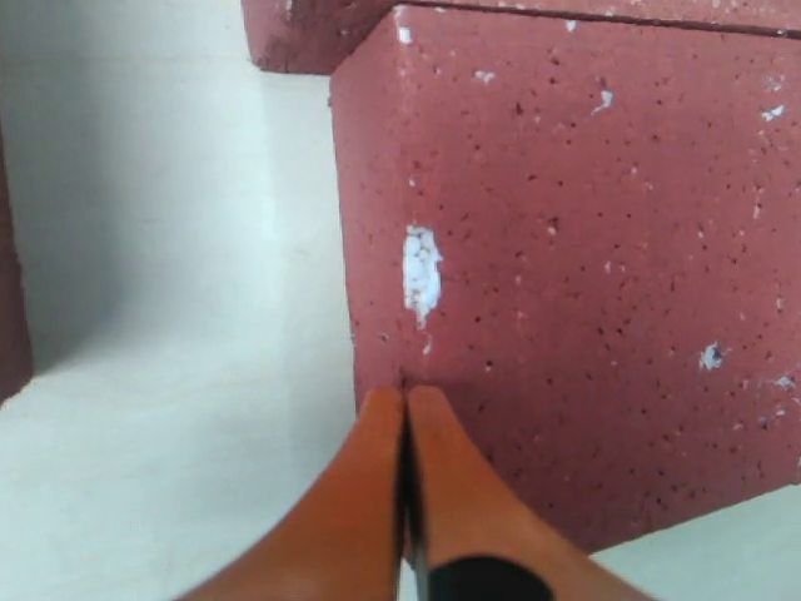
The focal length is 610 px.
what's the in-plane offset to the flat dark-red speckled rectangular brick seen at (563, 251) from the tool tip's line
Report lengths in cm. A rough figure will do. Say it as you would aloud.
Right: three centimetres; up: three centimetres.
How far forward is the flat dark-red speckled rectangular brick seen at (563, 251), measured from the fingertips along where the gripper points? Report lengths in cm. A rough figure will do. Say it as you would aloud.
Two centimetres.
